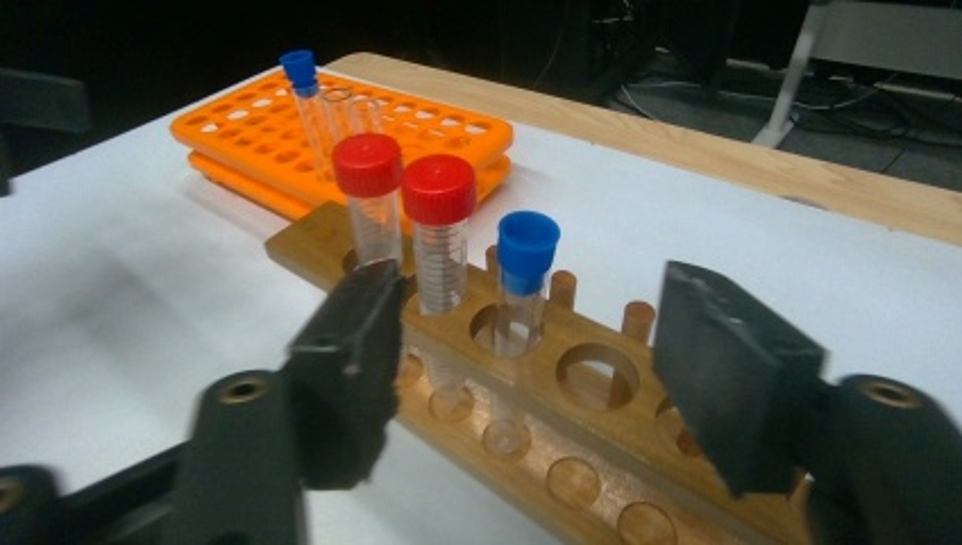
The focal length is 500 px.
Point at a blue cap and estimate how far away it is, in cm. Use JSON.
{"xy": [529, 232], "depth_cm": 13.0}
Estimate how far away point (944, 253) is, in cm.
27.6
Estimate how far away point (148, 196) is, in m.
0.39
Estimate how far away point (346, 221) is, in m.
0.20
